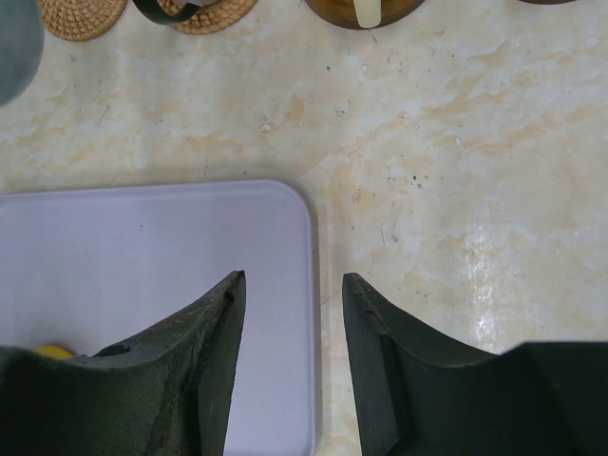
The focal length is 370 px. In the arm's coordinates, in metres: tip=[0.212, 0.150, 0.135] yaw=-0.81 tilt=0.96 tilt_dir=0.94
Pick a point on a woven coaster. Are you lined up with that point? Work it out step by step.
Woven coaster: pixel (72, 19)
Where the gripper would land if it went straight down: (338, 270)
Error right in the image ≈ -0.225 m
Error up in the image ≈ 0.209 m
Image right, in the arm's axes = (cos(yaw), sin(yaw)) = (cos(-0.81), sin(-0.81)) = (0.689, -0.724)
Image up, in the arm's axes = (-sin(yaw), cos(yaw)) = (0.724, 0.689)
Move = error right × image right + error up × image up = -0.225 × (0.689, -0.724) + 0.209 × (0.724, 0.689) = (-0.004, 0.307) m
Target = tip + move = (0.212, 0.150) + (-0.004, 0.307) = (0.208, 0.457) m
Length of the move = √((-0.004)² + 0.307²) = 0.307 m
Lined up (within 0.02 m)? 0.307 ≥ 0.02, so no
